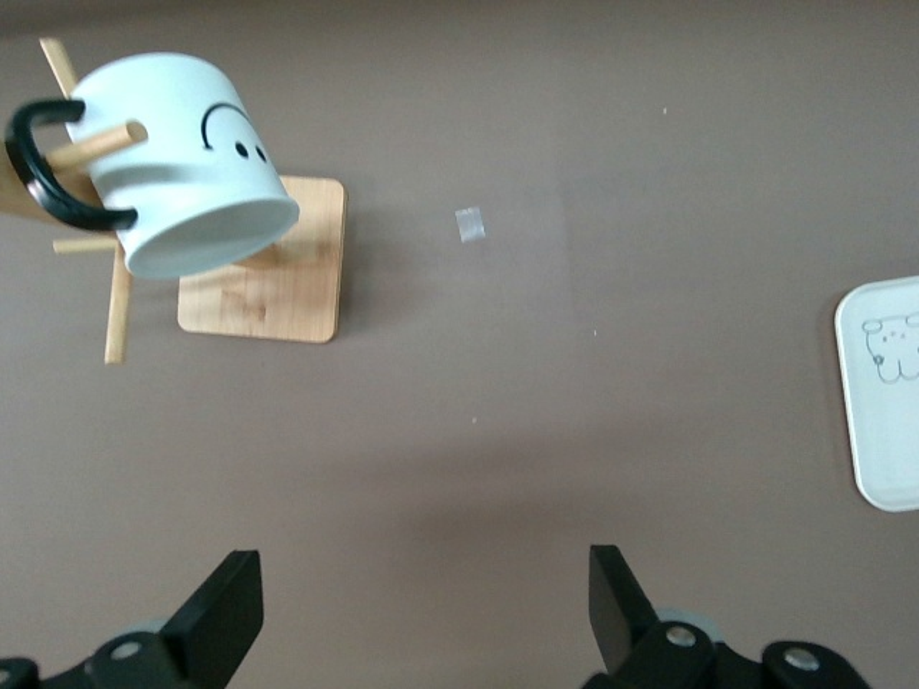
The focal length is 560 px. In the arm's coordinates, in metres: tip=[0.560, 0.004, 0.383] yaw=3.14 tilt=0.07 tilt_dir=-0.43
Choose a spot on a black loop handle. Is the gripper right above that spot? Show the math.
Black loop handle: at (30, 165)
Where the gripper would land: (479, 390)
Gap right in the image ≈ -0.170 m
Gap up in the image ≈ 0.138 m
Image right, in the arm's axes = (cos(yaw), sin(yaw)) = (cos(3.14), sin(3.14)) = (-1.000, 0.002)
Image up, in the arm's axes = (-sin(yaw), cos(yaw)) = (-0.002, -1.000)
Move = gap right × image right + gap up × image up = -0.170 × (-1.000, 0.002) + 0.138 × (-0.002, -1.000) = (0.170, -0.138) m
New position = tip + move = (0.560, 0.004) + (0.170, -0.138) = (0.730, -0.134) m
Distance to move = √(0.170² + (-0.138)²) = 0.219 m
Lined up (within 0.02 m)? 0.219 ≥ 0.02, so no
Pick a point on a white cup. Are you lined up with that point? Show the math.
White cup: at (203, 187)
Where the gripper would land: (479, 390)
Gap right in the image ≈ -0.112 m
Gap up in the image ≈ 0.133 m
Image right, in the arm's axes = (cos(yaw), sin(yaw)) = (cos(3.14), sin(3.14)) = (-1.000, 0.002)
Image up, in the arm's axes = (-sin(yaw), cos(yaw)) = (-0.002, -1.000)
Move = gap right × image right + gap up × image up = -0.112 × (-1.000, 0.002) + 0.133 × (-0.002, -1.000) = (0.112, -0.133) m
New position = tip + move = (0.560, 0.004) + (0.112, -0.133) = (0.672, -0.129) m
Distance to move = √(0.112² + (-0.133)²) = 0.174 m
Lined up (within 0.02 m)? 0.174 ≥ 0.02, so no
